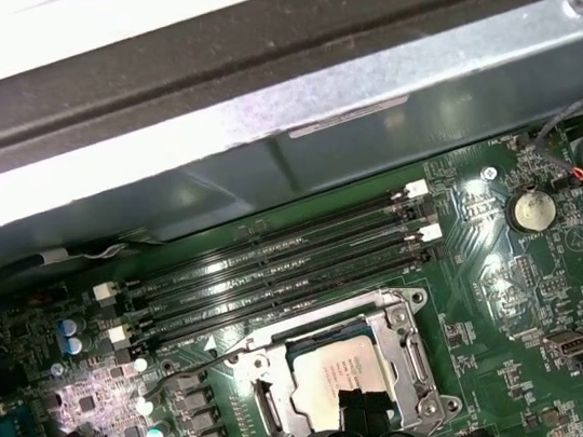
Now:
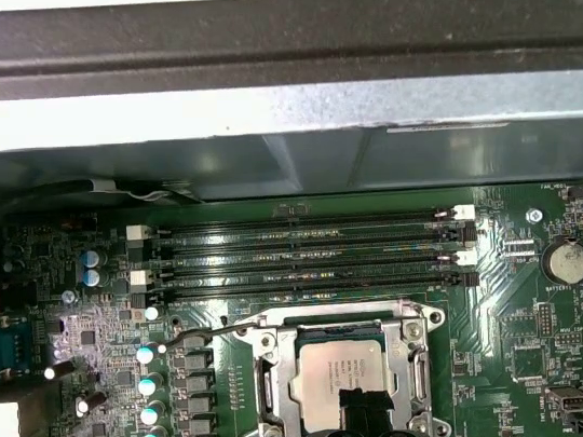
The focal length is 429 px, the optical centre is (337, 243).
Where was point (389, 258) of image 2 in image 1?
[357, 251]
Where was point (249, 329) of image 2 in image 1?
[240, 355]
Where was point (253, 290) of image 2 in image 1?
[234, 317]
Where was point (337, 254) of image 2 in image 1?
[306, 260]
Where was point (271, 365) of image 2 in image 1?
[269, 384]
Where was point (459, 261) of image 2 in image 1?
[424, 237]
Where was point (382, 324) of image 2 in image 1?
[367, 317]
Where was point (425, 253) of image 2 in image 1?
[392, 237]
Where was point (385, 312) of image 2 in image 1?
[367, 305]
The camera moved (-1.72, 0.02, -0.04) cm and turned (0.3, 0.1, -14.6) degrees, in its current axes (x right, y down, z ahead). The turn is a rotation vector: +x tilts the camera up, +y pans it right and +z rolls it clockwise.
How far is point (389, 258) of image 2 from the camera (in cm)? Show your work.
In image 1: (357, 251)
Lens distortion: small
Corrected for the turn = (357, 251) rotated by (-0.3, -0.1, 14.6) degrees = (353, 258)
Disparity in x = 353 - 389 = -36 px
Pixels from centre = 353 - 337 = 16 px
Depth = (focal length * move right - pixels from centre * move ahead) / disparity = (429 * (-1.72) - 16 * (-0.04)) / (-36) = (-737.88 - (-0.64)) / (-36) = -737.24 / (-36) = 20.5 cm
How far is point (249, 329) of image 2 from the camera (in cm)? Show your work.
In image 1: (240, 355)
Lens distortion: small
Corrected for the turn = (240, 355) rotated by (-0.3, -0.1, 14.6) degrees = (214, 329)
Disparity in x = 214 - 249 = -35 px
Pixels from centre = 214 - 337 = -123 px
Depth = (focal length * move right - pixels from centre * move ahead) / disparity = (429 * (-1.72) - (-123) * (-0.04)) / (-35) = (-737.88 - 4.92) / (-35) = -742.8 / (-35) = 21.2 cm
